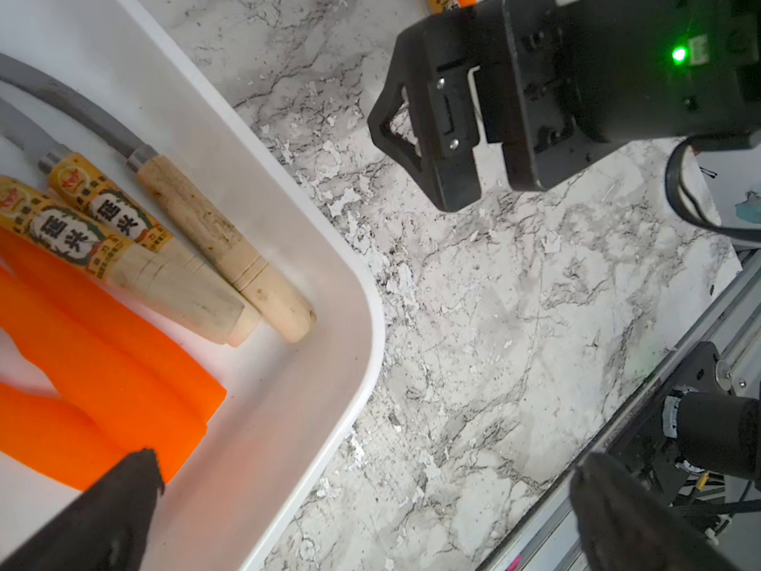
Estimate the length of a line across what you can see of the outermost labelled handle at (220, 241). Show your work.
Physical size ≈ 13.0 cm
Edge pixels: (144, 163), (308, 331)
Size in the image = sqrt((308 - 144)^2 + (331 - 163)^2) = 235 px
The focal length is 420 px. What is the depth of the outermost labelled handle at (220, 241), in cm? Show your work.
Distance = focal length * physical size / size in the image = 420 * 13.0 / 235 = 23.2 cm
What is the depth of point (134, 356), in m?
0.21
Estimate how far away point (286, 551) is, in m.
0.25
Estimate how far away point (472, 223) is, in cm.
35.8
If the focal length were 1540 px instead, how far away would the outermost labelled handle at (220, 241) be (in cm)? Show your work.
Distance = focal length * physical size / size in the image = 1540 * 13.0 / 235 = 85.2 cm
